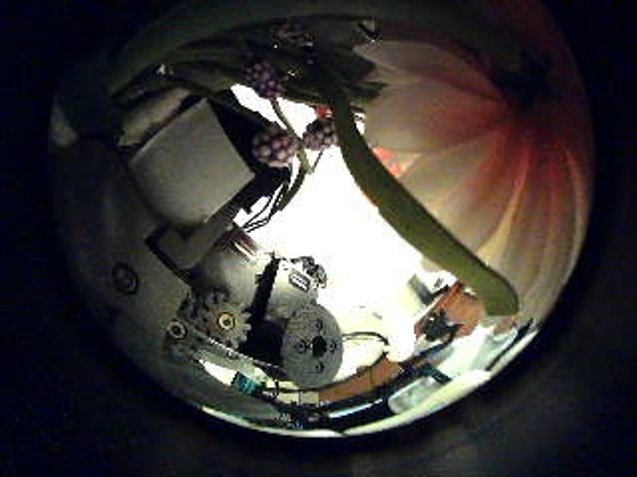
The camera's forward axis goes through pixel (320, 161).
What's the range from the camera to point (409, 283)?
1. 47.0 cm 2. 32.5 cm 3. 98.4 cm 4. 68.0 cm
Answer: 3.
